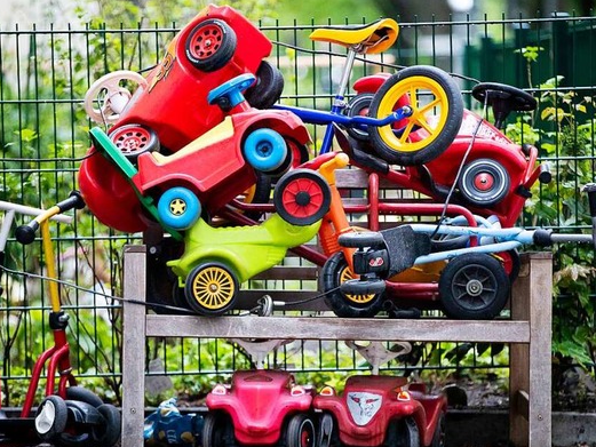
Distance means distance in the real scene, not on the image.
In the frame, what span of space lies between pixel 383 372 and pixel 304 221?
2.57 meters

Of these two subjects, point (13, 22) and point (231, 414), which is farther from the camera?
point (13, 22)

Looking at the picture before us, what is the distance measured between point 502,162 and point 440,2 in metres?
30.5

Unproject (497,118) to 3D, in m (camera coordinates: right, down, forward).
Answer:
(0.96, -0.51, 9.80)

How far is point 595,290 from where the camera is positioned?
36.7ft

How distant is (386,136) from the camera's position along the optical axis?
9207 mm

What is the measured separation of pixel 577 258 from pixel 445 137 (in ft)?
7.84

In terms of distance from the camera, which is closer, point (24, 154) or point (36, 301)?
point (24, 154)

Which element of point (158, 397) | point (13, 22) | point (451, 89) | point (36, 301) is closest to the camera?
point (451, 89)

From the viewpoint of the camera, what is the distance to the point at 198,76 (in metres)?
9.20

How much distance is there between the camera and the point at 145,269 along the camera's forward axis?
9381 millimetres

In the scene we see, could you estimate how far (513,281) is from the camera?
9.49 meters

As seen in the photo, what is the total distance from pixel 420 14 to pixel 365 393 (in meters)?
30.1

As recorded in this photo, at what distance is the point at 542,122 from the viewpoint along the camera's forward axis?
1178 centimetres

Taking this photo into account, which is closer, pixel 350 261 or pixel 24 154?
pixel 350 261

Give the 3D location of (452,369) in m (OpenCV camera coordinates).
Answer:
(0.90, 0.85, 11.82)

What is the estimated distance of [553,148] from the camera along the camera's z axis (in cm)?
1131

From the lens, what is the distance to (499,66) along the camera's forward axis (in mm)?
13136

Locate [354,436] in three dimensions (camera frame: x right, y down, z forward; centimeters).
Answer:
(26, 97, 931)

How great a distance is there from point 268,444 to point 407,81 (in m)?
1.76

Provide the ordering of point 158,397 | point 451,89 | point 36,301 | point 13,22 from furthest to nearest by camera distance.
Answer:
1. point 13,22
2. point 36,301
3. point 158,397
4. point 451,89

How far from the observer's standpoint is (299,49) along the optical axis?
32.8ft

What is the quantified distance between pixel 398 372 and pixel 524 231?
2726 millimetres
